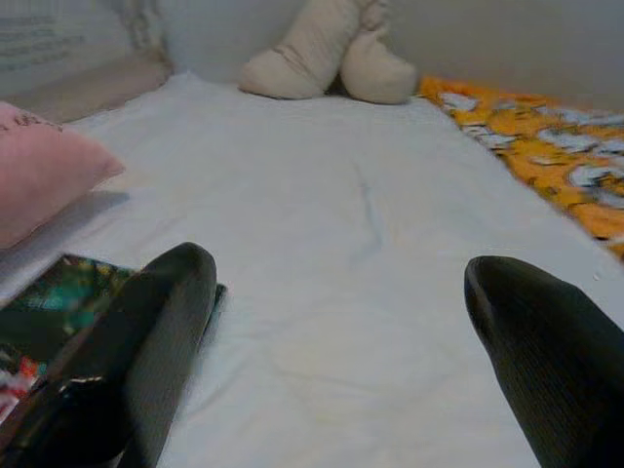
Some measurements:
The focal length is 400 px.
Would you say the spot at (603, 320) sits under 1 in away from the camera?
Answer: nope
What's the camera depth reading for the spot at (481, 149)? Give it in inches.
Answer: 29.9
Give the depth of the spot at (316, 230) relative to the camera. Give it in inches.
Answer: 17.7
